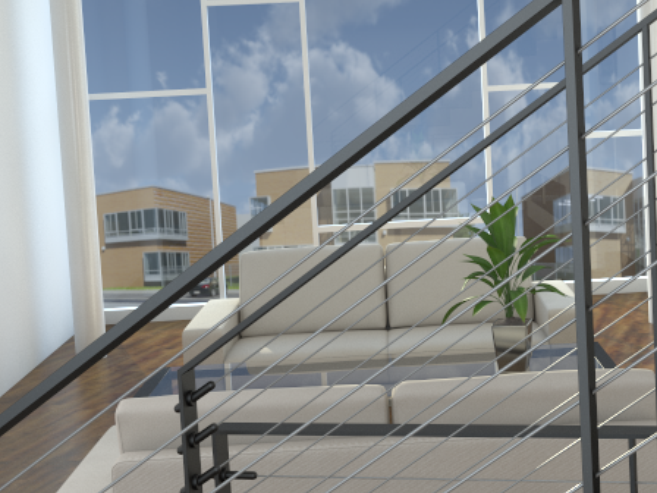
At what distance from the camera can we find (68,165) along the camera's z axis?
21.0ft

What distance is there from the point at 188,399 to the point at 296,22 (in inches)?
215

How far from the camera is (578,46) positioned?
38.8 inches

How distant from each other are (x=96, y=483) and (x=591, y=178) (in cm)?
476

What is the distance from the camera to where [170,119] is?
24.3ft

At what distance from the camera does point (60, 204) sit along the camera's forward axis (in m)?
7.09

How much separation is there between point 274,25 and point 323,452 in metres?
4.67

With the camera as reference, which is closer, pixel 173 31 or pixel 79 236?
pixel 79 236

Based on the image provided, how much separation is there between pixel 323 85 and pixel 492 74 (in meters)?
0.96

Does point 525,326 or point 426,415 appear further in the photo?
point 525,326

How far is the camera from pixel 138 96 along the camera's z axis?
7365 millimetres

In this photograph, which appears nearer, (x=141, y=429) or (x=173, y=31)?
(x=141, y=429)

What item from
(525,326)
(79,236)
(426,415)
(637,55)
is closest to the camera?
(426,415)

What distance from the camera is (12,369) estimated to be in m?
6.04

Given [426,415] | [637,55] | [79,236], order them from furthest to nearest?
[637,55], [79,236], [426,415]

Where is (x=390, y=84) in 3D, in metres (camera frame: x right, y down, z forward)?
(0.35, -0.92, 7.35)

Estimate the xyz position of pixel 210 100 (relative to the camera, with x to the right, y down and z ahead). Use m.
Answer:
(-0.66, -0.82, 7.36)

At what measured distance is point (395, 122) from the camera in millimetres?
1011

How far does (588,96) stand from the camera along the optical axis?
7.33 metres

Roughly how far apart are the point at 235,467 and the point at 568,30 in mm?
2180

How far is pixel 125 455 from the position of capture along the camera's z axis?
304 cm

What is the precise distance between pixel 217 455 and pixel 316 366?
246 cm

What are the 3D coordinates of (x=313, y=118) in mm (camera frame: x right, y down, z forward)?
(-85, -729, 7386)
